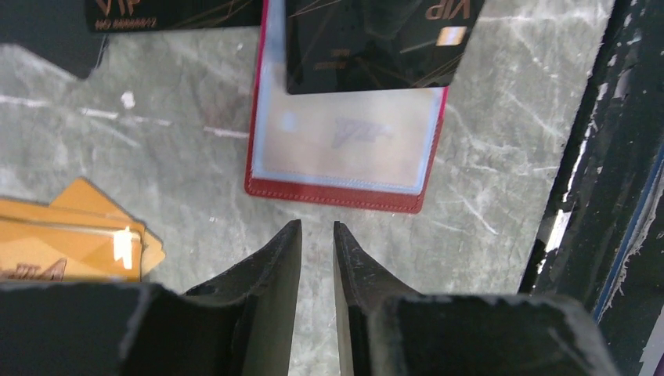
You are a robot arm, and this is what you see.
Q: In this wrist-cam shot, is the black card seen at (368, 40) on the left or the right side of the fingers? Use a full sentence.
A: In the photo, the black card seen at (368, 40) is found to the right of the gripper.
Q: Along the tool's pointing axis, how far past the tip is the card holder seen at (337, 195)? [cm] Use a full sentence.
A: Ignoring sideways offset, the card holder seen at (337, 195) is ahead of the fingertips along the gripper's pointing direction by 3.8 centimetres.
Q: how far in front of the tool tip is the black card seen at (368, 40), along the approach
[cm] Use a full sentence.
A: The along-axis distance from the fingertips to the black card seen at (368, 40) works out to 6.0 centimetres.
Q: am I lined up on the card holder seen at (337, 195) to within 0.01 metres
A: no
